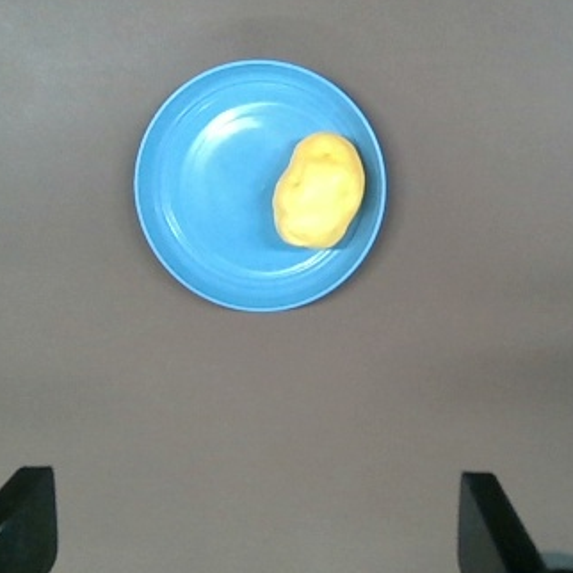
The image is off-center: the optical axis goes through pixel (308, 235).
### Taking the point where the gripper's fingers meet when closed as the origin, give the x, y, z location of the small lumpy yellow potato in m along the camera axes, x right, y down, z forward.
(0.017, -0.089, 0.352)

